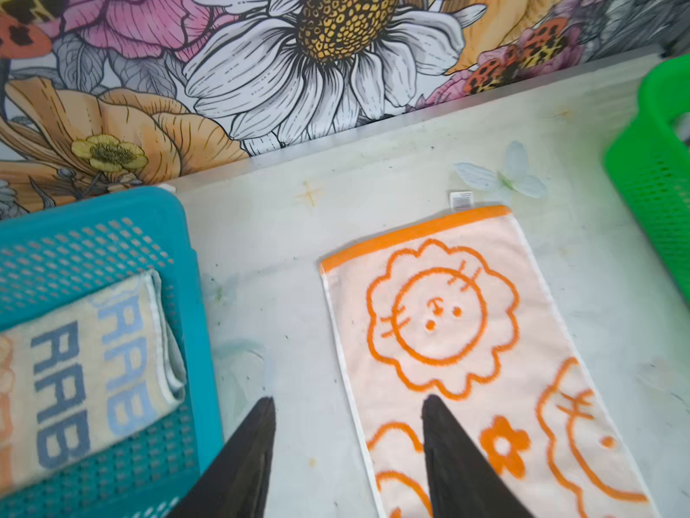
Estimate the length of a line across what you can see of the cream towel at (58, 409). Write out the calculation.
Physical span ≈ 13.8 cm
Edges: (23, 323), (79, 460)
Apparent span = sqrt((79 - 23)^2 + (460 - 323)^2) = 148 px
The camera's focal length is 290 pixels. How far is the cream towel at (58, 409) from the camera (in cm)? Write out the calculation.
Depth = focal length * physical span / apparent span = 290 * 13.8 / 148 = 27.0 cm
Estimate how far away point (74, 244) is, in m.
0.26
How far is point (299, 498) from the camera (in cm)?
26.9
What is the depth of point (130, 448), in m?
0.27
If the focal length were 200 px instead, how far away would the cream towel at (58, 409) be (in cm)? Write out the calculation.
Depth = focal length * physical span / apparent span = 200 * 13.8 / 148 = 18.6 cm
